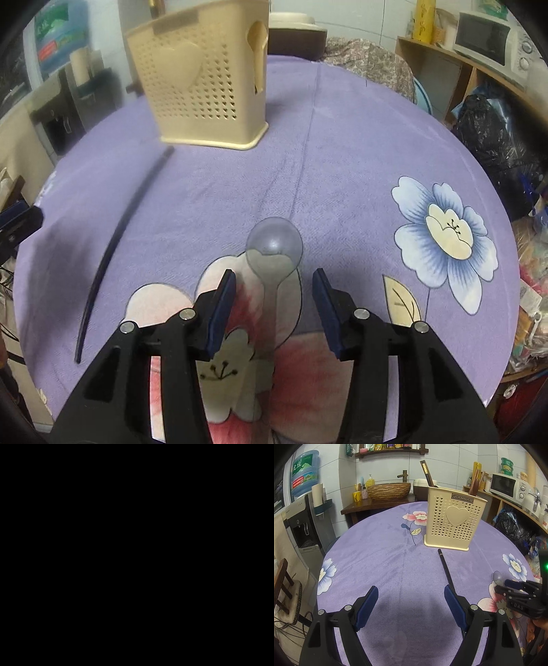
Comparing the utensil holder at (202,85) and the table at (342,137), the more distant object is the table.
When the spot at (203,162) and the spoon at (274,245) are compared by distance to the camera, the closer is the spoon at (274,245).
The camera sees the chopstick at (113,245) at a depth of 13.8 centimetres.
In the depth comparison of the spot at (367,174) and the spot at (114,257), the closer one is the spot at (114,257).
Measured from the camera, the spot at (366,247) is 13.9 centimetres away.
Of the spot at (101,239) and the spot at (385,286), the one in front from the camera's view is the spot at (385,286).
